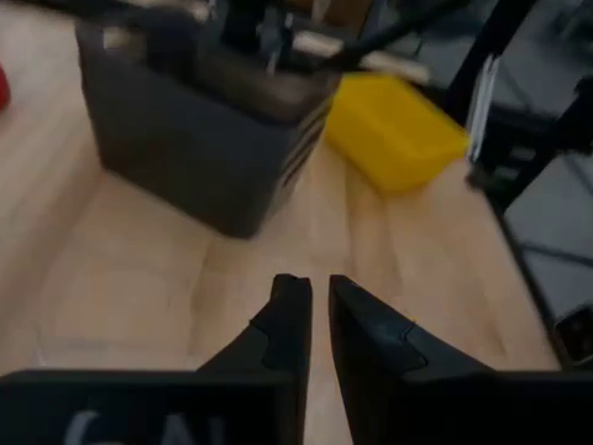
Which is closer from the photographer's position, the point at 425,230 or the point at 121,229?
the point at 121,229

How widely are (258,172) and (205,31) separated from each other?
0.661 ft

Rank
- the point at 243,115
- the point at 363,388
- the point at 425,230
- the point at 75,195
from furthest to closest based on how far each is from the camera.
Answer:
the point at 425,230 > the point at 75,195 > the point at 243,115 > the point at 363,388

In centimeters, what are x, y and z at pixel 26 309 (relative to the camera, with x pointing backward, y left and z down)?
(-26.5, 18.3, 5.9)

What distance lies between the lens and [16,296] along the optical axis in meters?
0.268

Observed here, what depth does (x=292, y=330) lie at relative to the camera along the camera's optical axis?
72 mm

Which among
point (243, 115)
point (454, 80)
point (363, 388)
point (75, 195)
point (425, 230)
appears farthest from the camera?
point (454, 80)

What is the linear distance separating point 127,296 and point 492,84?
56.1 cm

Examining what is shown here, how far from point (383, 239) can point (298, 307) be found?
1.121 ft

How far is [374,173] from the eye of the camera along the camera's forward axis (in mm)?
474

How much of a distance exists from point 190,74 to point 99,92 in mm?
120

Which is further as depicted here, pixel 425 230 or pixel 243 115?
pixel 425 230

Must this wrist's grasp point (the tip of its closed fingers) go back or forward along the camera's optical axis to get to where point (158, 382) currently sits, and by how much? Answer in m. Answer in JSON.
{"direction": "back", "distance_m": 0.076}

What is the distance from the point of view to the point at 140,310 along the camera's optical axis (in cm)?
28.7

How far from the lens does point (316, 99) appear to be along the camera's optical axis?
0.311 metres

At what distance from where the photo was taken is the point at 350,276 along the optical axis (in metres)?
0.367

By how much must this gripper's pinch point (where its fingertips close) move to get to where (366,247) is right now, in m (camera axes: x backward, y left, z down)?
(-0.287, -0.061, 0.005)

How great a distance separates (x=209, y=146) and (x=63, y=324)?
16.1cm

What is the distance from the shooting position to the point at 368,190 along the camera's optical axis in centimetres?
46.4

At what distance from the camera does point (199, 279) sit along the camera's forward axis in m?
0.319

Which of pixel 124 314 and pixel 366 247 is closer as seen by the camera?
pixel 124 314

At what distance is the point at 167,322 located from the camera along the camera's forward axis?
28.8 centimetres

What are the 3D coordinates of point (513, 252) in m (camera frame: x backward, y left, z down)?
(-0.459, -0.248, 0.035)

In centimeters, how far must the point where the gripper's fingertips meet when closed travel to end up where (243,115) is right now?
19.8

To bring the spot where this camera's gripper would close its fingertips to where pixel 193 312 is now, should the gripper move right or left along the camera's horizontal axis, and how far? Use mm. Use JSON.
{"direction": "left", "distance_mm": 86}

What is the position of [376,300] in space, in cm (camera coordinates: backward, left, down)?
(-8.8, -1.7, 1.7)

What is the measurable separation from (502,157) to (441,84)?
0.547ft
